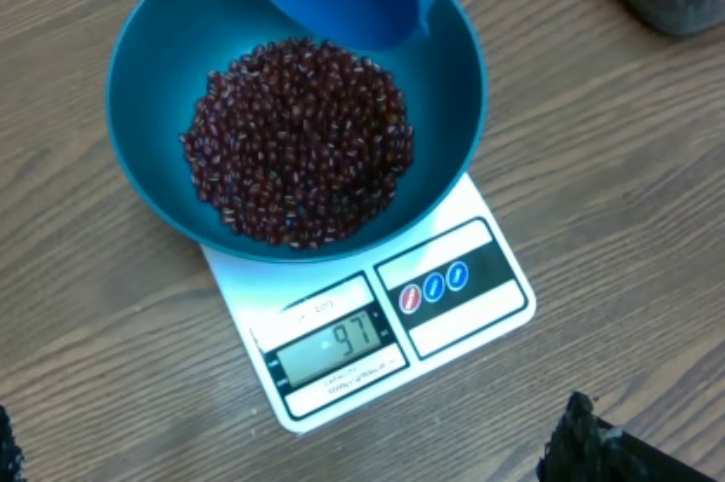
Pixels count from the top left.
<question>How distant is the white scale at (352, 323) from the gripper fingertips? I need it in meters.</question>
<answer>0.21 m</answer>
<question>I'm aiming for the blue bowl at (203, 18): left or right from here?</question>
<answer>left</answer>
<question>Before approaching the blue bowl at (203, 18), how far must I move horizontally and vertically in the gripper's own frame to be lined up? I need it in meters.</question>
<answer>0.05 m left; 0.05 m up</answer>
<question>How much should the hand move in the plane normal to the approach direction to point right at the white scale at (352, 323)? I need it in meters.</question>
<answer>0.03 m right; 0.10 m down</answer>
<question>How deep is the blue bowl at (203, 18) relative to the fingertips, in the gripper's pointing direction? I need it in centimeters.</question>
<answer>24 cm</answer>
